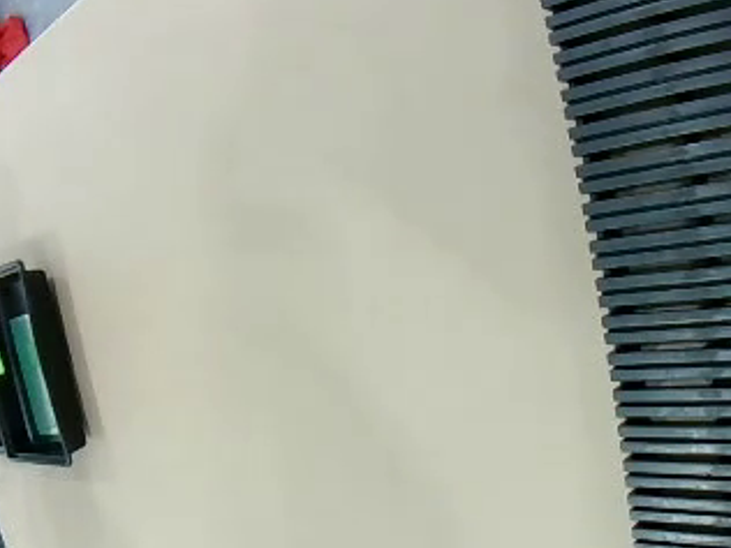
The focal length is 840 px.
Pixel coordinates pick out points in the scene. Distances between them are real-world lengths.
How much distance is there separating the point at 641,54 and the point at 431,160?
0.440 feet

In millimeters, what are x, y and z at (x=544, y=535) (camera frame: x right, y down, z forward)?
(91, 132, 398)

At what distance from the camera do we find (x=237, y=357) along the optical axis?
0.549 m

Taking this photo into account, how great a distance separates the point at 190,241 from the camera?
22.11 inches

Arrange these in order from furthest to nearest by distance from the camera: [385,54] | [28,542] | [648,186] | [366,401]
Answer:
[28,542] → [366,401] → [385,54] → [648,186]

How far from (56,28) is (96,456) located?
0.387m

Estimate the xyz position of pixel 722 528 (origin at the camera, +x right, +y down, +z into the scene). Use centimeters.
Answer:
(14.7, 10.2, 30.5)

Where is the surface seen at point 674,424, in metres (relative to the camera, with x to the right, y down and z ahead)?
(0.126, 0.059, 0.316)

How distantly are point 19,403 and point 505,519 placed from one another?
58.5cm

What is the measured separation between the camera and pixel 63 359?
0.724 metres

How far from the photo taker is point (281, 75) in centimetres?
47.4

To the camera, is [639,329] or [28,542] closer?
[639,329]

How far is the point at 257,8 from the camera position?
0.478 m

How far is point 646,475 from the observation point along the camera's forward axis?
12.93 inches

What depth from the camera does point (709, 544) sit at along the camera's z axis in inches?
12.21

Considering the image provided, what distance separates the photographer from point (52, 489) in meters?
0.835

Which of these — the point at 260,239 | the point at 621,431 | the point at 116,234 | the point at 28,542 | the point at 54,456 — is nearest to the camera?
the point at 621,431

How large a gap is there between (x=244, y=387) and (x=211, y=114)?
7.17 inches

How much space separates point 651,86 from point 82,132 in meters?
0.486

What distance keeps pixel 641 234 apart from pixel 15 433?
2.353ft

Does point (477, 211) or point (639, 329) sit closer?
point (639, 329)

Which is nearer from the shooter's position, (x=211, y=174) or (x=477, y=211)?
(x=477, y=211)

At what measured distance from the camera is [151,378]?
0.633 m
